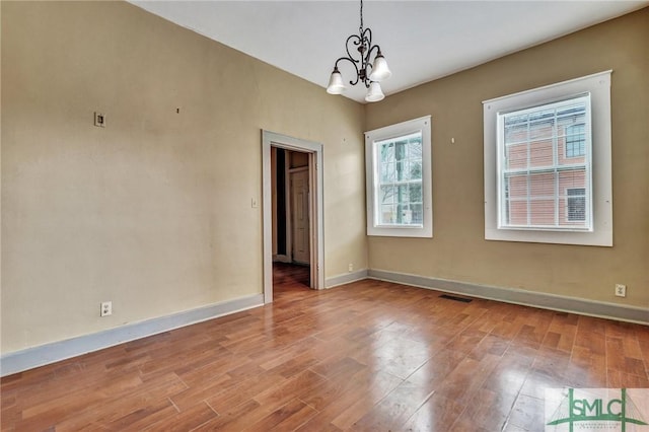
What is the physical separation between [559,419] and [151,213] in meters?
3.36

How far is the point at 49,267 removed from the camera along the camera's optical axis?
2.30 meters

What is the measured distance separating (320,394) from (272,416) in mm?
330

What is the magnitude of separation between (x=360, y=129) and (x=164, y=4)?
3.26 meters

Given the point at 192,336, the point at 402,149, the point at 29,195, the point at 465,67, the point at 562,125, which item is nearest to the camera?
the point at 29,195

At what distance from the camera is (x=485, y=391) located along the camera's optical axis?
1827 mm

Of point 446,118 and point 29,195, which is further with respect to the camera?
point 446,118

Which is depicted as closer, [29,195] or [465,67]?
[29,195]

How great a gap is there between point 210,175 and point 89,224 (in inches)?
46.4

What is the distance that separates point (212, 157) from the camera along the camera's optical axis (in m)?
3.28

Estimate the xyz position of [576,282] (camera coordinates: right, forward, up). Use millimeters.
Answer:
(2775, 3229, -731)

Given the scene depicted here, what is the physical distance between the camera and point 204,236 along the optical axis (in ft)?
10.5

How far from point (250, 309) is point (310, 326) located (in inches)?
36.3

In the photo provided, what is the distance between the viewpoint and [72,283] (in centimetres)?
240

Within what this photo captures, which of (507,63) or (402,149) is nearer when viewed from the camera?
(507,63)

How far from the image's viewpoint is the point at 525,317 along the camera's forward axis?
313 centimetres

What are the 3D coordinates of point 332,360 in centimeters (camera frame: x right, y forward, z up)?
(6, 226, -111)

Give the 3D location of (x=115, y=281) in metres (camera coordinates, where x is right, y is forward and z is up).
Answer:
(-1.86, 2.60, -0.58)

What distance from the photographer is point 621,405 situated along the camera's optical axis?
1.68 m

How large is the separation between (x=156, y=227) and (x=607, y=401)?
11.8 ft

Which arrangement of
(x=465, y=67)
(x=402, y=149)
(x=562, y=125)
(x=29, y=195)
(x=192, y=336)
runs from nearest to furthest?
(x=29, y=195) < (x=192, y=336) < (x=562, y=125) < (x=465, y=67) < (x=402, y=149)

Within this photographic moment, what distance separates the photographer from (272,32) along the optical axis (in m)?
3.16

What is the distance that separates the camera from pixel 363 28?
309cm
